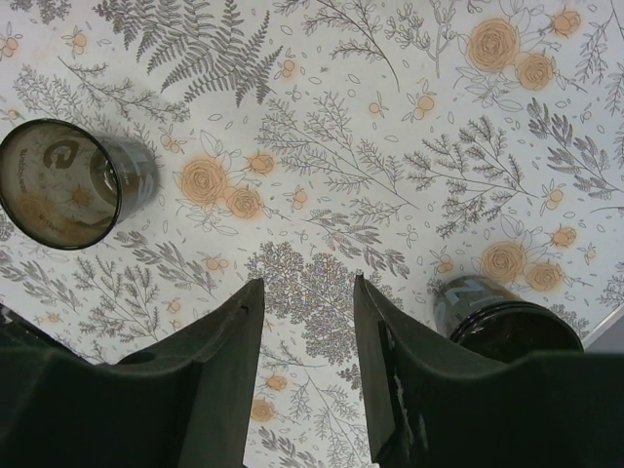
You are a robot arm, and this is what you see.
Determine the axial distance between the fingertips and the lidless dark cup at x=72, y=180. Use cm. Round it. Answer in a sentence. Counting only the direction the gripper points, the lidless dark cup at x=72, y=180 is ahead of the jaw tips by 17 cm.
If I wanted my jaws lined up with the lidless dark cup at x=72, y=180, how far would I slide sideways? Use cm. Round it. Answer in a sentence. In the left-right direction, the lidless dark cup at x=72, y=180 is displaced from the claw by 21 cm to the left.
